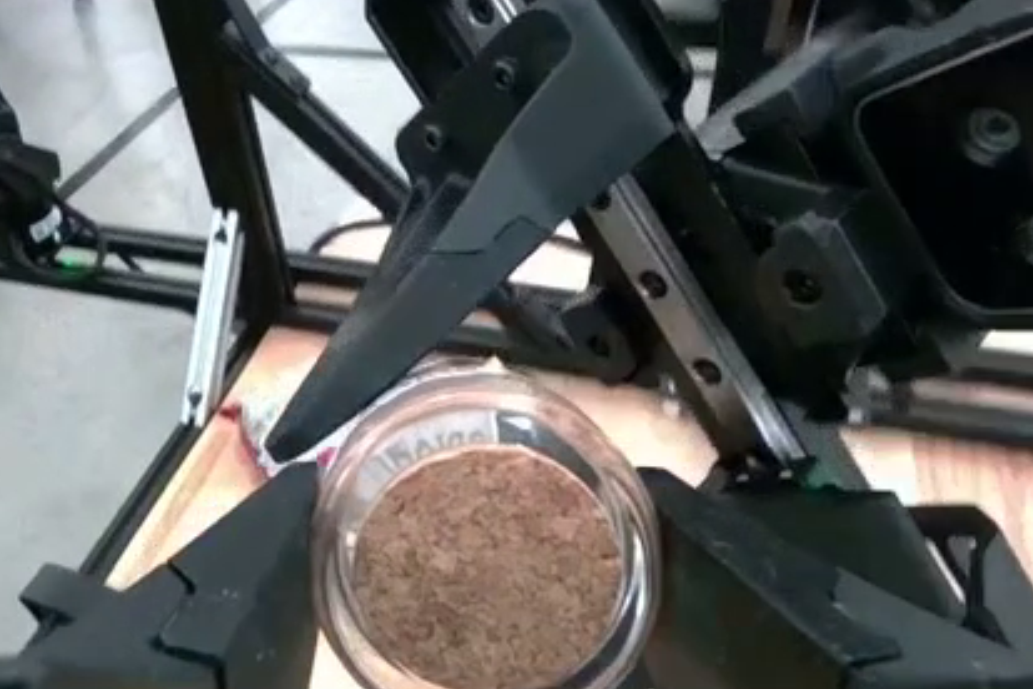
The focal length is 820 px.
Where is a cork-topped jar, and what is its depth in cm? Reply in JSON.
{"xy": [482, 517], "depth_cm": 8.5}
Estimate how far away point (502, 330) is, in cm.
59.1
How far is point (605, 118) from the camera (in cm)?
12.8
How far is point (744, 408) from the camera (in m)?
0.164
